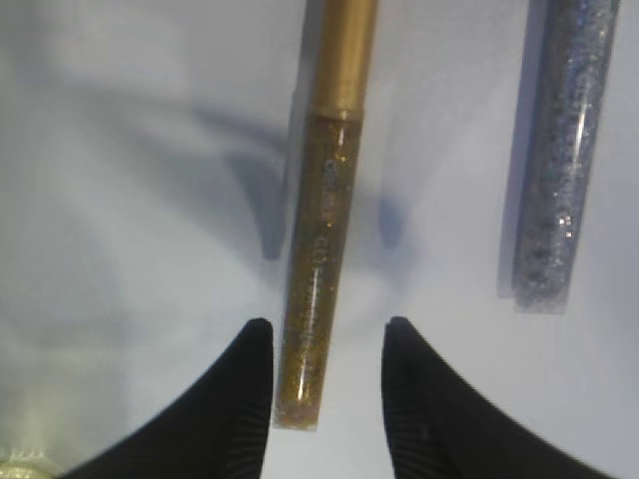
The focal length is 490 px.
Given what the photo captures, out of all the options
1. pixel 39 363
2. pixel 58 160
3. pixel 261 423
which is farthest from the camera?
pixel 39 363

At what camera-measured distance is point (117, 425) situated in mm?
158

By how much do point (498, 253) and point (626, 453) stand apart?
3.90 inches

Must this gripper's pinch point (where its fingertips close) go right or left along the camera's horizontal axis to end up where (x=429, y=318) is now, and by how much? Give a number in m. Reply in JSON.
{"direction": "right", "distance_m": 0.032}

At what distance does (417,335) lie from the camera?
107mm

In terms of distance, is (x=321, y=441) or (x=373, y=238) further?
(x=321, y=441)

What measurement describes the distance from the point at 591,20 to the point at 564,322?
0.09 metres

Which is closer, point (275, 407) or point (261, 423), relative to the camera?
point (261, 423)

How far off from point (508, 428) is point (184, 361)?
4.13 inches

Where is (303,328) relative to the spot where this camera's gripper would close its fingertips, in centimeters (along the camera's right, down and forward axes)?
(-0.7, -0.2, 1.8)

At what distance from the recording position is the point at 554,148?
0.13 metres

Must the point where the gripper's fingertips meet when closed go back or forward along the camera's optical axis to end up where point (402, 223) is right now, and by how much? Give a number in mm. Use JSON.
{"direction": "forward", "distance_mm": 20}

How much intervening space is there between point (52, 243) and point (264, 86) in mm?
72

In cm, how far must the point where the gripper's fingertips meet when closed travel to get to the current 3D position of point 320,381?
3.1

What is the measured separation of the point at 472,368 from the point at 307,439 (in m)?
0.06

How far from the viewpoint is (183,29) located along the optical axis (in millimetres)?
119

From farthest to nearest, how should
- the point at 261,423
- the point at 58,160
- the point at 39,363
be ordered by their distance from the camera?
the point at 39,363
the point at 58,160
the point at 261,423

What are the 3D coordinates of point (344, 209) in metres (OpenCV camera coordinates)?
(0.007, -0.004, 0.128)

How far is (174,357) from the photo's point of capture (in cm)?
15.1

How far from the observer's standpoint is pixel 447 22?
12.3 centimetres

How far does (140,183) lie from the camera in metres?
0.13

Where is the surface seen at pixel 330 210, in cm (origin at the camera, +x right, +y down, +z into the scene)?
(0.3, -0.3, 12.6)

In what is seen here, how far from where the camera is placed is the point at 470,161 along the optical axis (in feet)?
0.45

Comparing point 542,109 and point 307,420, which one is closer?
point 542,109

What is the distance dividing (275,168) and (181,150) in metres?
0.03

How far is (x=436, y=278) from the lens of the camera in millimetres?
147

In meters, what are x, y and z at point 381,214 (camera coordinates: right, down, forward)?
(0.018, -0.003, 0.139)
